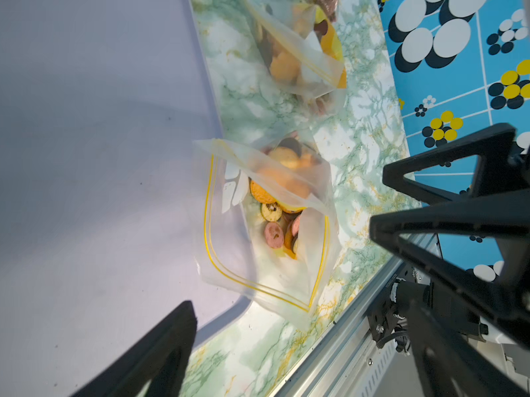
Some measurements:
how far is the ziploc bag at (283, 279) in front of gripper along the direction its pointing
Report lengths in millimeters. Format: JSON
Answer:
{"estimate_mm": 142}
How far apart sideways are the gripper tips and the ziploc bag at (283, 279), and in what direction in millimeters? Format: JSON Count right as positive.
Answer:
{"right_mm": -17}
